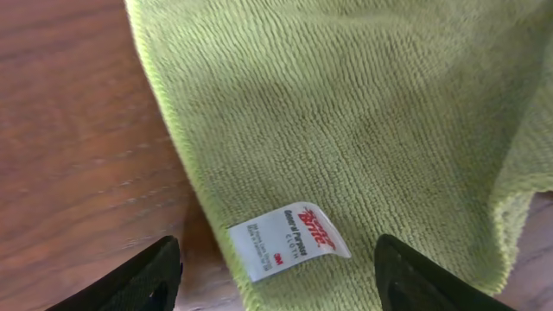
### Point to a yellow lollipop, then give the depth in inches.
There isn't a yellow lollipop in this view.

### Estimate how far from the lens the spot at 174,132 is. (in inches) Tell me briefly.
The depth is 4.0 inches.

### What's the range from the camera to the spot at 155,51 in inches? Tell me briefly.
Somewhere near 4.0 inches.

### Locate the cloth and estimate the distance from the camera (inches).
363,112, 4.1 inches

